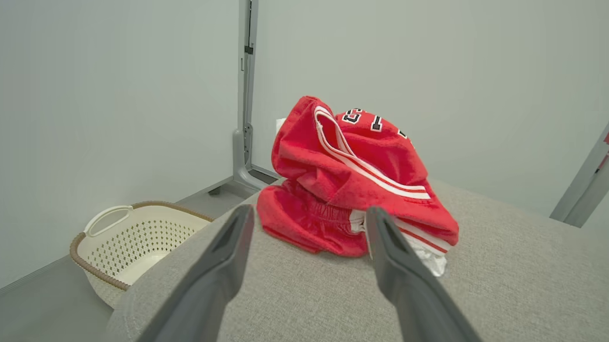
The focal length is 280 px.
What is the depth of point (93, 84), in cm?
53.5
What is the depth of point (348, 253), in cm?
28.7
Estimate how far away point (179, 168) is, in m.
0.79
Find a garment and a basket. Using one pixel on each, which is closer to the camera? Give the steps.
Garment: at (347, 180), depth ≈ 26.3 cm
Basket: at (132, 246), depth ≈ 67.5 cm
Compare the depths: 26.3 < 67.5
Closer: garment
